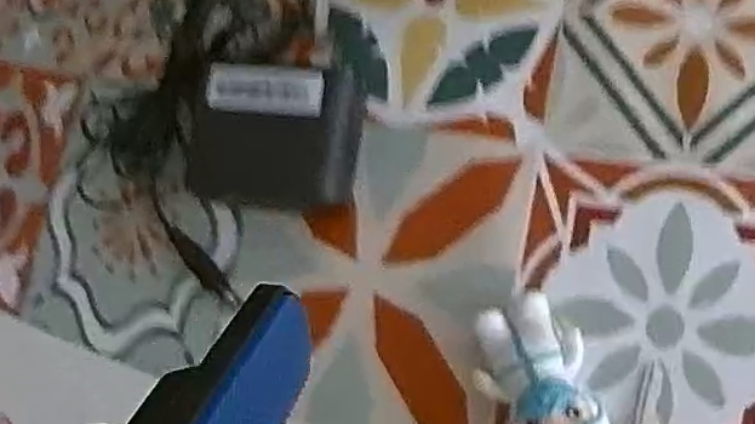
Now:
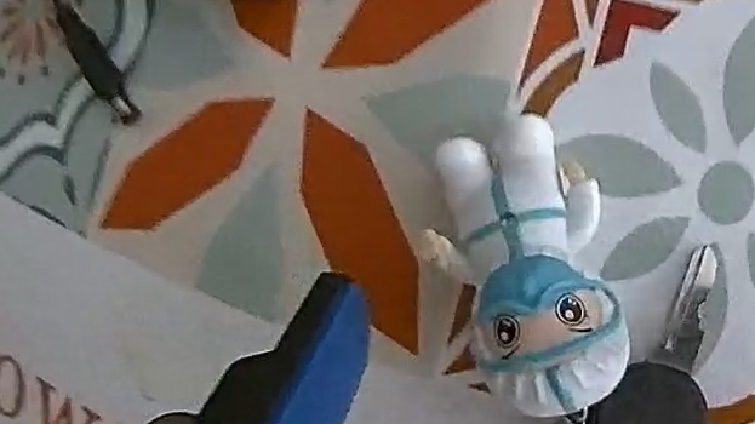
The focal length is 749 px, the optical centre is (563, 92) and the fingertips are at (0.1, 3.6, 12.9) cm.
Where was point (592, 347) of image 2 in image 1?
out of view
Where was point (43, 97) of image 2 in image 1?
[154, 290]
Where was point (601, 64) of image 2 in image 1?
[574, 250]
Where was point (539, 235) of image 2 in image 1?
[547, 368]
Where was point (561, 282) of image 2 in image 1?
[564, 395]
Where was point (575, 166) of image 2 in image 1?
[563, 321]
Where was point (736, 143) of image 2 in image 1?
[668, 293]
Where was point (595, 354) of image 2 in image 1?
out of view
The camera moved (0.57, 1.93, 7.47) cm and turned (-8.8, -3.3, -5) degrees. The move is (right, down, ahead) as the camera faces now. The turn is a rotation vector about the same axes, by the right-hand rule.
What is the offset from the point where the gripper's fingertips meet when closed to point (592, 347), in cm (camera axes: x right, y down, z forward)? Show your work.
Match in image 1: out of view, so can't triangulate
Depth ≈ 11.2 cm
Right of the camera ≈ 0.5 cm
Down from the camera ≈ 4.0 cm
Offset = (right, down, depth) - fingertips = (0.5, 4.0, 11.2) - (0.1, 3.6, 12.9) = (0.4, 0.4, -1.7) cm
If I closed now, would that point be between the fingertips? yes
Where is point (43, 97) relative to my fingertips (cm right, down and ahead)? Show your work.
Match in image 1: (154, 290)
Lens distortion: too large to triangulate
Depth ≈ 16.1 cm
Right of the camera ≈ -13.6 cm
Down from the camera ≈ 0.1 cm
Offset = (right, down, depth) - fingertips = (-13.6, 0.1, 16.1) - (0.1, 3.6, 12.9) = (-13.7, -3.5, 3.2) cm
If I closed now, would that point be between the fingertips? no
